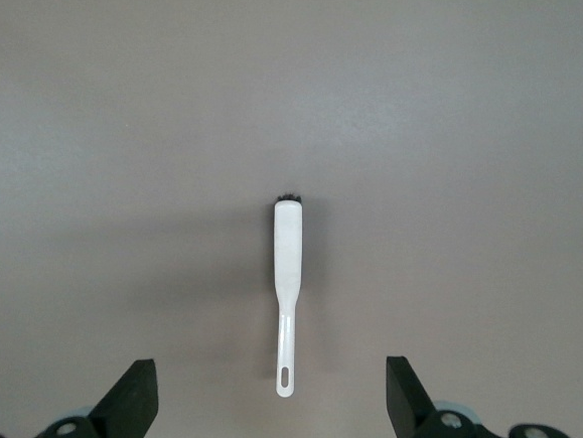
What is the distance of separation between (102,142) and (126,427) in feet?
1.754

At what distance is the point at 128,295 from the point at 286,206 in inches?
11.64

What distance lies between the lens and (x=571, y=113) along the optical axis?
0.550 metres

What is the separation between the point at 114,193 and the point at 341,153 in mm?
344

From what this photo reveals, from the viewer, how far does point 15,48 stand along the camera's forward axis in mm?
555

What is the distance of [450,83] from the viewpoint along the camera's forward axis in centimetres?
54.7

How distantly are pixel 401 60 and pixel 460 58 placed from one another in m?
0.083

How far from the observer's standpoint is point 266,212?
589mm

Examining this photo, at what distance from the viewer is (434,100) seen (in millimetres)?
551

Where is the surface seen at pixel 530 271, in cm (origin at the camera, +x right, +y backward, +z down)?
(36.9, -59.1, 8.1)

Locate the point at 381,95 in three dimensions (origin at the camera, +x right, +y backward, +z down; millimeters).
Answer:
(127, -552, -176)

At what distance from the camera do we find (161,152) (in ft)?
1.884

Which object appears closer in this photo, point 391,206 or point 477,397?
point 391,206

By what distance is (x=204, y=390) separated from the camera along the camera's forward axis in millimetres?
639

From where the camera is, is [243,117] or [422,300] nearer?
[243,117]

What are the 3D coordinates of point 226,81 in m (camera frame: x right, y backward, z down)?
(-0.093, -0.554, -0.196)

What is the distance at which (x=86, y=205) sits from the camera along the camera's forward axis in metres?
0.591

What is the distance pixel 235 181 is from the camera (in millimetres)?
581

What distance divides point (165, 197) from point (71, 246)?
0.168 metres

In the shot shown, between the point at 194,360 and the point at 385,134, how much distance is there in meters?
0.463
